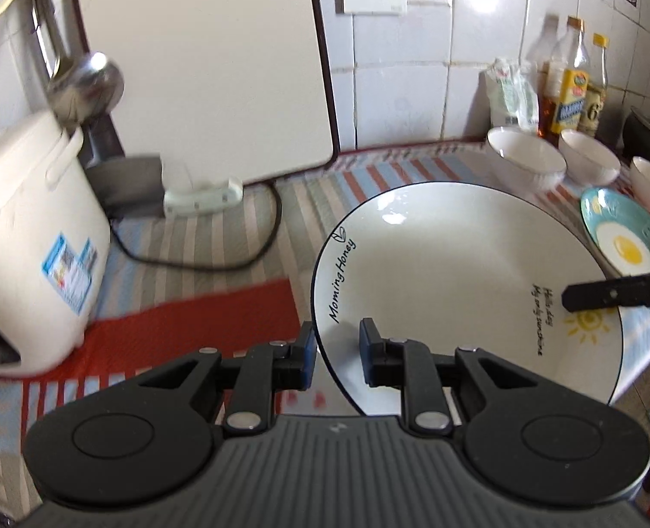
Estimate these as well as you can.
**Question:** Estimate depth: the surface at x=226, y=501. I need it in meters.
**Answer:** 0.041 m from the camera.

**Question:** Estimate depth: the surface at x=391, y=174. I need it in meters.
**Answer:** 0.412 m from the camera.

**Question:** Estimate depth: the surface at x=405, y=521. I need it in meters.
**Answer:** 0.036 m from the camera.

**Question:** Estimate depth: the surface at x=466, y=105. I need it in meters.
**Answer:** 0.446 m from the camera.

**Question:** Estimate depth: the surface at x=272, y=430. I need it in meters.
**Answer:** 0.059 m from the camera.

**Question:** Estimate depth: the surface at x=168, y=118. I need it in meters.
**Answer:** 0.320 m from the camera.

